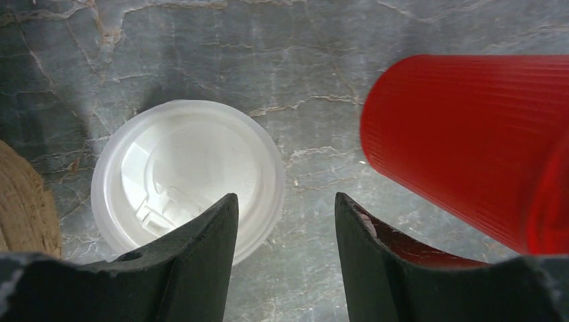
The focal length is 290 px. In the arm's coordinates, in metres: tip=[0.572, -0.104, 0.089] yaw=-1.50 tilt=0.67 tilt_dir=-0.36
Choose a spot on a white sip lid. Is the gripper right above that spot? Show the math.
White sip lid: pixel (190, 153)
Going straight down, the gripper lands at: (264, 172)
Error right in the image ≈ -0.044 m
Error up in the image ≈ 0.015 m
Image right, in the arm's axes = (cos(yaw), sin(yaw)) = (cos(-1.50), sin(-1.50)) = (0.071, -0.997)
Image up, in the arm's axes = (-sin(yaw), cos(yaw)) = (0.997, 0.071)
Move = error right * image right + error up * image up = -0.044 * (0.071, -0.997) + 0.015 * (0.997, 0.071) = (0.012, 0.045) m
New position = tip + move = (0.572, -0.104) + (0.012, 0.045) = (0.584, -0.059) m
Length of the move = sqrt(0.012^2 + 0.045^2) = 0.047 m
Lined up (within 0.02 m)? 0.047 >= 0.02, so no
